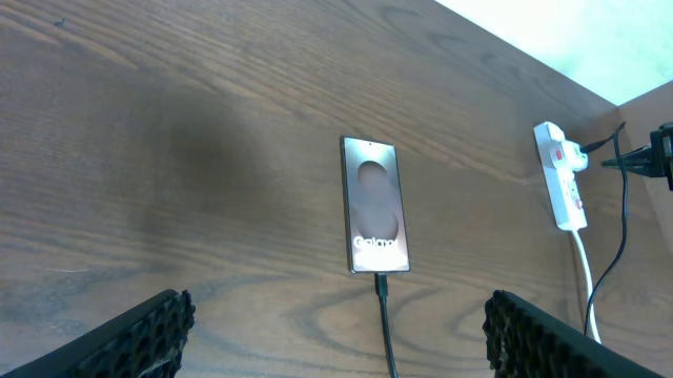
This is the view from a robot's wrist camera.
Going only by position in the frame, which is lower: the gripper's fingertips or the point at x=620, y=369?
The point at x=620, y=369.
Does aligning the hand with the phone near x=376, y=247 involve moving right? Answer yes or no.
Yes.
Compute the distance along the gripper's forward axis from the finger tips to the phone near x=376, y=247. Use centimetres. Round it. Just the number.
24
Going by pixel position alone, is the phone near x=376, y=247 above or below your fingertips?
Above.
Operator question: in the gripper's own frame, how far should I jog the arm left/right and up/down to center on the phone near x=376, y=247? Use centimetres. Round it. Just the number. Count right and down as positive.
4, 15
